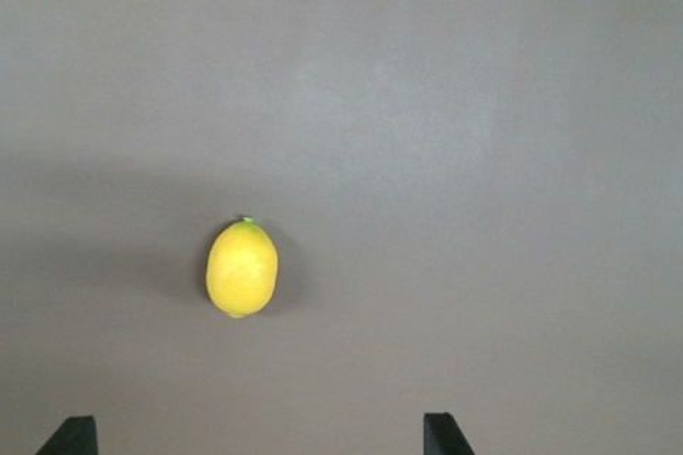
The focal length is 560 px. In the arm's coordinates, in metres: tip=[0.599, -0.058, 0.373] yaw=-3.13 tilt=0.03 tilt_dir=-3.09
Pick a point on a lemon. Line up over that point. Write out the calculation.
Lemon: at (242, 266)
Spot straight below the gripper: (272, 239)
Gap right in the image ≈ -0.027 m
Gap up in the image ≈ -0.018 m
Image right, in the arm's axes = (cos(yaw), sin(yaw)) = (cos(-3.13), sin(-3.13)) = (-1.000, -0.012)
Image up, in the arm's axes = (-sin(yaw), cos(yaw)) = (0.012, -1.000)
Move = gap right · image right + gap up · image up = -0.027 · (-1.000, -0.012) + (-0.018) · (0.012, -1.000) = (0.027, 0.018) m
Goal = tip + move = (0.599, -0.058) + (0.027, 0.018) = (0.626, -0.040) m
Length of the move = √(0.027² + 0.018²) = 0.032 m
Lined up already (within 0.02 m)? 0.032 ≥ 0.02, so no
